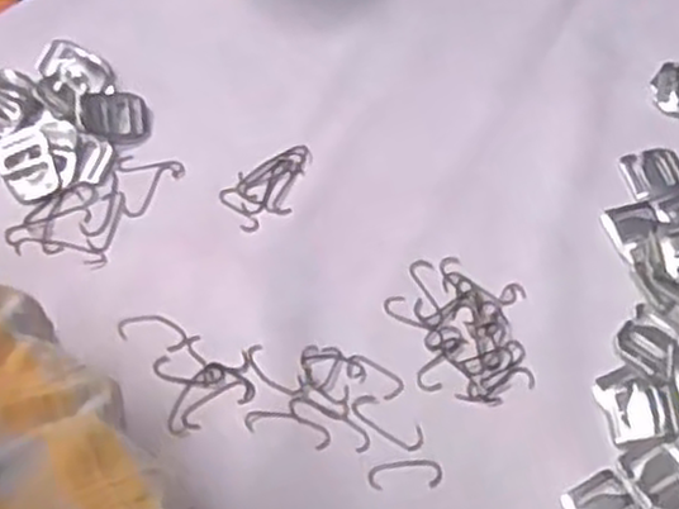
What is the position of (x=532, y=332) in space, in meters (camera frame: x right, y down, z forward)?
(0.099, 0.040, 0.473)

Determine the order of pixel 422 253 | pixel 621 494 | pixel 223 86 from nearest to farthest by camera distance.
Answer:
pixel 621 494 < pixel 422 253 < pixel 223 86

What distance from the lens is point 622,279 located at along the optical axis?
1.594 ft

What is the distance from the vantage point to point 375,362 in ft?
1.523

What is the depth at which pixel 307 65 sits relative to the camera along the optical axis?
548 mm

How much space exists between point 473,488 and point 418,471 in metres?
0.026

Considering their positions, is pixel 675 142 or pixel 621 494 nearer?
pixel 621 494

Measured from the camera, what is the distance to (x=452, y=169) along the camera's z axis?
51.4cm

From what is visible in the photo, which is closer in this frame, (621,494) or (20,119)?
(621,494)

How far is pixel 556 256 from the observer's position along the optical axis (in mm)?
494

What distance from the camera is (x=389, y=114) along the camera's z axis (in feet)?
1.737

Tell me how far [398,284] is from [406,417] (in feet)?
0.233

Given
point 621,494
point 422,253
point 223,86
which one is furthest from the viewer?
point 223,86

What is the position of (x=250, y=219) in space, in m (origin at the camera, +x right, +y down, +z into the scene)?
(-0.047, -0.019, 0.501)

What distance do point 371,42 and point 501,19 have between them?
3.37 inches

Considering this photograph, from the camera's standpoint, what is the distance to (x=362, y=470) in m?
0.439

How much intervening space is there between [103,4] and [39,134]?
108 millimetres

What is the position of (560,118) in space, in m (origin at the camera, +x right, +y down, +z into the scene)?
(0.130, -0.080, 0.535)

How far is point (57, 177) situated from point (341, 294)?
0.548 feet

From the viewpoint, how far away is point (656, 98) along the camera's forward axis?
544 millimetres

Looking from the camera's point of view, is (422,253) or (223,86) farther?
(223,86)

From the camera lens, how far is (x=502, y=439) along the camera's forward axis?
1.460ft

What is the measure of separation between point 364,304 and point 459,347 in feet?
0.175
